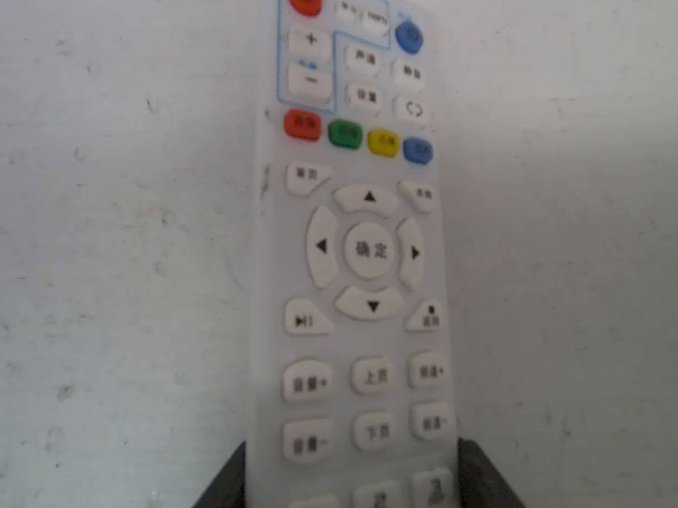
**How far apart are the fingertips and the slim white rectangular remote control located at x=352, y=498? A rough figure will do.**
2 centimetres from the fingertips.

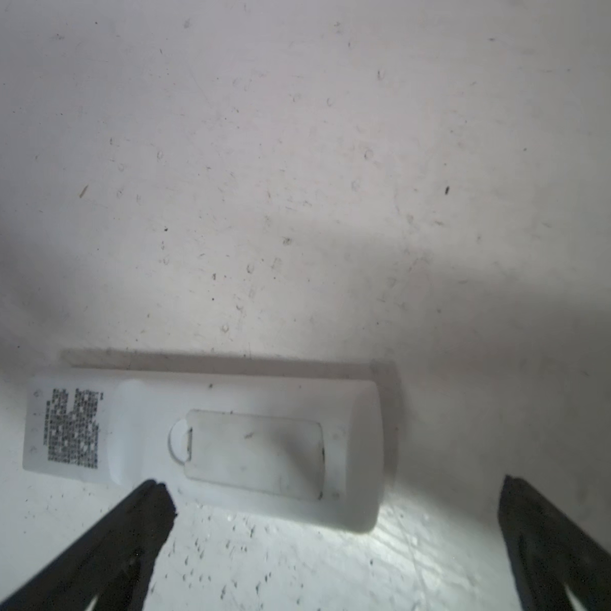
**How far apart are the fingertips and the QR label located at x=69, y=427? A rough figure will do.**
15 centimetres from the fingertips.

